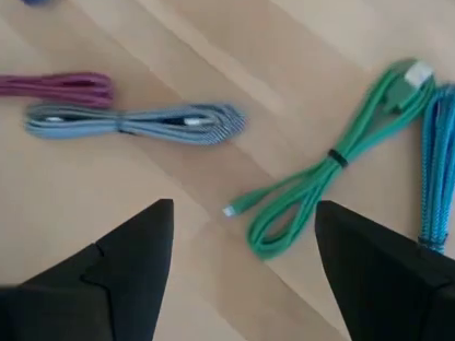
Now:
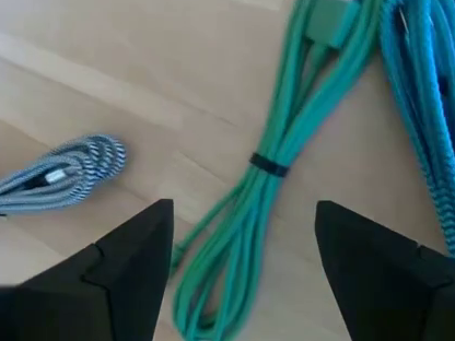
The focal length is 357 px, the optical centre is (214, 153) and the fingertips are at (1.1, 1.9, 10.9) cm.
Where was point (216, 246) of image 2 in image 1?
[292, 197]
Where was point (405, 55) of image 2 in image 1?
[433, 125]
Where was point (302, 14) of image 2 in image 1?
[386, 83]
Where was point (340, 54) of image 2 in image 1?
[401, 112]
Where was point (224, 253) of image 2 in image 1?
[294, 202]
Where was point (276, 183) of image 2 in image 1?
[339, 171]
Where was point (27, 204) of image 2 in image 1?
[163, 134]
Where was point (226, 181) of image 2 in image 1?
[306, 160]
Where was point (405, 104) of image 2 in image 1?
[425, 149]
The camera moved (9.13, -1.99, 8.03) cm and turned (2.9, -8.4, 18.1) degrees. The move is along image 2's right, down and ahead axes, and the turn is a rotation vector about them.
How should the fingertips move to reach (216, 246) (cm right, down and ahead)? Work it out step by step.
Match in image 1: (292, 197)
Lens distortion: small
With the camera's turn undone = (292, 197) rotated by (-2.9, 8.4, -18.1) degrees = (362, 181)
Shift in x = 362 − 216 = 146 px
Pixels from centre = 362 − 214 = 148 px
Depth = (focal length × move right − pixels from centre × move ahead) ÷ shift = (357 × 9.13 − 148 × 8.03) ÷ 146 = (3259.41 − 1188.44) ÷ 146 = 2070.97 ÷ 146 = 14.2 cm
Right of the camera = (x − centre x) × depth ÷ focal length = (216 − 214) × 14.2 ÷ 357 = 0.1 cm
Down from the camera = (y − centre y) × depth ÷ focal length = (246 − 153) × 14.2 ÷ 357 = 3.7 cm
Offset = (right, down, depth) − fingertips = (0.1, 3.7, 14.2) − (1.1, 1.9, 10.9) = (-1.0, 1.8, 3.3) cm
Between the fingers? no
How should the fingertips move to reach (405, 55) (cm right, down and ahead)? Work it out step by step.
Match in image 1: (433, 125)
Lens distortion: small
With the camera's turn undone = (433, 125) rotated by (-2.9, 8.4, -18.1) degrees = (490, 59)
Shift in x = 490 − 405 = 85 px
Pixels from centre = 490 − 214 = 276 px
Depth = (focal length × move right − pixels from centre × move ahead) ÷ shift = (357 × 9.13 − 276 × 8.03) ÷ 85 = (3259.41 − 2216.28) ÷ 85 = 1043.13 ÷ 85 = 12.3 cm
Right of the camera = (x − centre x) × depth ÷ focal length = (405 − 214) × 12.3 ÷ 357 = 6.6 cm
Down from the camera = (y − centre y) × depth ÷ focal length = (55 − 153) × 12.3 ÷ 357 = -3.4 cm
Offset = (right, down, depth) − fingertips = (6.6, -3.4, 12.3) − (1.1, 1.9, 10.9) = (5.5, -5.3, 1.4) cm
Between the fingers? no
